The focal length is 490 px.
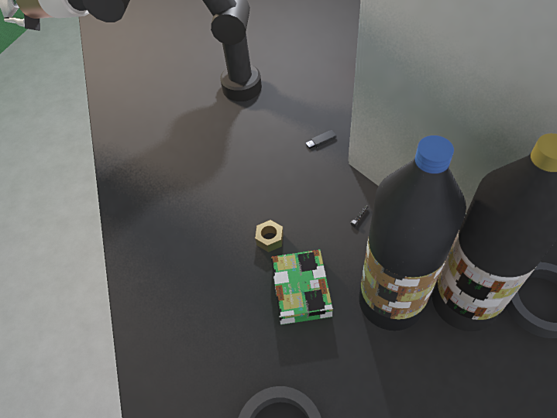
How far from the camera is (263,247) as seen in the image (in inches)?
28.51

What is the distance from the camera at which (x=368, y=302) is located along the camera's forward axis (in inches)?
24.48

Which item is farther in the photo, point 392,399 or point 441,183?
point 392,399

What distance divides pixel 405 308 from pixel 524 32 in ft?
1.063

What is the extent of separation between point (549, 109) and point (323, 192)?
0.376 metres

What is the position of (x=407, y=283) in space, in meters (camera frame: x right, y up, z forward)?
(0.141, -0.082, 0.532)

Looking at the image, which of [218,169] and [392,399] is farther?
[218,169]

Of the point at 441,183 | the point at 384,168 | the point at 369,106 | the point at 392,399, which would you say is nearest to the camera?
the point at 441,183

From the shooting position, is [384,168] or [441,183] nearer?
[441,183]

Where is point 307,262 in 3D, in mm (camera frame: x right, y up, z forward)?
(41, -74, 681)

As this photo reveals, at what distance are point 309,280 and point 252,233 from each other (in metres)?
0.132

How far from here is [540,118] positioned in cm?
48.0

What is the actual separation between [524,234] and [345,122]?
47.0 cm

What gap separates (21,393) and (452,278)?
4.943 ft

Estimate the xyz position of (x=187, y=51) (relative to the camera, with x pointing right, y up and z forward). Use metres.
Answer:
(-0.189, 0.329, 1.017)

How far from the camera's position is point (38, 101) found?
7.760 feet

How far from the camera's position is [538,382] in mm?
597

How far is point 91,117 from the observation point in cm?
92.1

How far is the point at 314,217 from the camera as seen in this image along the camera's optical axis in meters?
0.758

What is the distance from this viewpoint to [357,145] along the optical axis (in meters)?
0.761

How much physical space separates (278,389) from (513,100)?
0.418 metres

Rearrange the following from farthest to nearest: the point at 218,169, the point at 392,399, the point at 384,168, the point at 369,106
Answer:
the point at 218,169
the point at 384,168
the point at 369,106
the point at 392,399

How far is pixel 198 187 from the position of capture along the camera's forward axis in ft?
2.646
